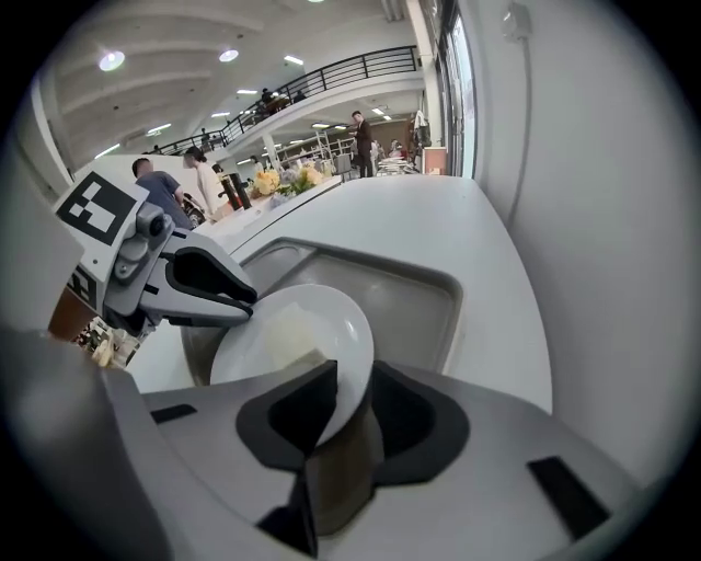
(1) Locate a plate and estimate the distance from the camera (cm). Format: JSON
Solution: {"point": [318, 318], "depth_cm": 15.3}
